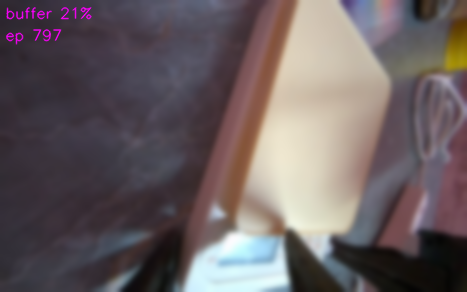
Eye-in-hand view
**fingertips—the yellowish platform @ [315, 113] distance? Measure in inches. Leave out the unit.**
3

